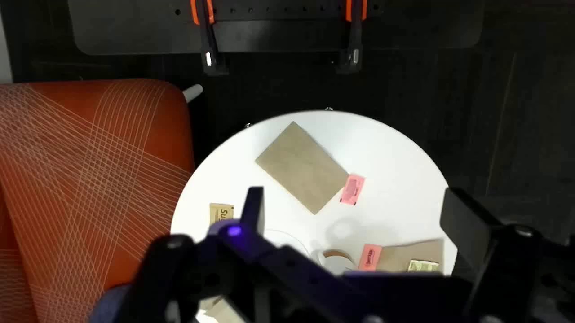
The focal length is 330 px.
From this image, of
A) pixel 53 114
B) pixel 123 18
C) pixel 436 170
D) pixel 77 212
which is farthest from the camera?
pixel 77 212

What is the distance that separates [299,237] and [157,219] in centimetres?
45.9

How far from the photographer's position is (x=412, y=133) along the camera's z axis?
1401 mm

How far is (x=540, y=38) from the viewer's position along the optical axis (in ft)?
4.316

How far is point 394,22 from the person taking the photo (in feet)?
1.889

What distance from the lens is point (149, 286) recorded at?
0.088m

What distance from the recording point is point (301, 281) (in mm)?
84

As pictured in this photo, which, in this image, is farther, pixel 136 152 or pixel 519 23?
pixel 519 23

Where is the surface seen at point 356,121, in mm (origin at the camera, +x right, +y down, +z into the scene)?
(126, -78, 622)

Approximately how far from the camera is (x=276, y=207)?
0.659m

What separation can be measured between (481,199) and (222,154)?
4.416 feet

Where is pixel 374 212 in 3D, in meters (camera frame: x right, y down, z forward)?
(0.173, 0.104, 0.674)

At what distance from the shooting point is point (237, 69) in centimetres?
131.2

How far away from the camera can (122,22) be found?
0.563m

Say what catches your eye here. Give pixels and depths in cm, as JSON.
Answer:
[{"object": "mug", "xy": [338, 266], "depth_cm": 63.2}]

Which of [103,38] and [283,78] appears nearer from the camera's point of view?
[103,38]

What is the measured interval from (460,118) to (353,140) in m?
0.979

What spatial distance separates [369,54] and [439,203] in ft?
2.660
